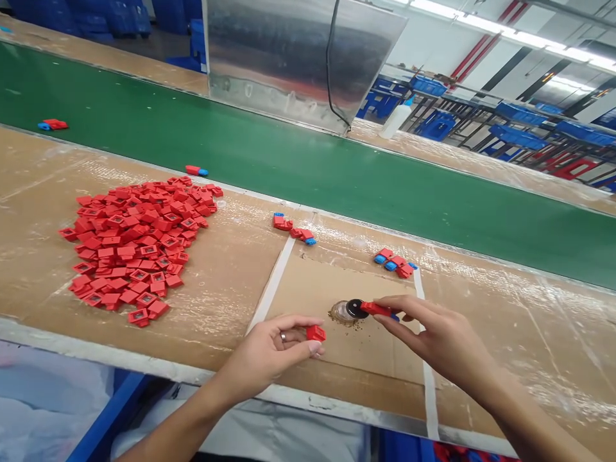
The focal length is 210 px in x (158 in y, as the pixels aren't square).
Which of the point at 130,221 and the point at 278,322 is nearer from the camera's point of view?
the point at 278,322

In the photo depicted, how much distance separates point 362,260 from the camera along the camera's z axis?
0.424m

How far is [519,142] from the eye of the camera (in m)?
3.071

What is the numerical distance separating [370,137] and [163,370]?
1180mm

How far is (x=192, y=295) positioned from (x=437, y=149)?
1353mm

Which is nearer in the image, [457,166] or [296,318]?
[296,318]

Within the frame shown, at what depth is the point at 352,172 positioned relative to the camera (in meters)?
0.716

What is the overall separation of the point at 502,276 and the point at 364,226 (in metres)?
0.360

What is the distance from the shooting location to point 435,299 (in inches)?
16.17

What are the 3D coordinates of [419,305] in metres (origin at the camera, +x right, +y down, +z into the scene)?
(0.126, 0.113, 0.244)

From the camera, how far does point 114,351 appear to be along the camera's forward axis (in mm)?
214

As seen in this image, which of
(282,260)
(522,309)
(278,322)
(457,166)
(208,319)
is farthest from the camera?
(457,166)

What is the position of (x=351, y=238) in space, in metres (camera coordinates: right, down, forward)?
(0.092, 0.023, 0.457)

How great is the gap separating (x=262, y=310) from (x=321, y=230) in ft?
0.789

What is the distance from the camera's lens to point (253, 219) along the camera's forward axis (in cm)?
41.2

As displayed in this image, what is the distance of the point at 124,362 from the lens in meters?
0.211

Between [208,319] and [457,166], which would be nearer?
[208,319]

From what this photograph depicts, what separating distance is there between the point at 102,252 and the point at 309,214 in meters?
0.371

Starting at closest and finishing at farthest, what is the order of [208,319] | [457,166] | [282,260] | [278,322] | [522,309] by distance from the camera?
[278,322], [208,319], [282,260], [522,309], [457,166]

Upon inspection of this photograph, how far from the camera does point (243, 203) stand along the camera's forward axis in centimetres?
44.0

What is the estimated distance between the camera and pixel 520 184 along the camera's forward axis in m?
1.067

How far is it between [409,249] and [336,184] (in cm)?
31.8

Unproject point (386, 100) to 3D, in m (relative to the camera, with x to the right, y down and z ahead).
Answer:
(1.404, -3.140, 3.985)
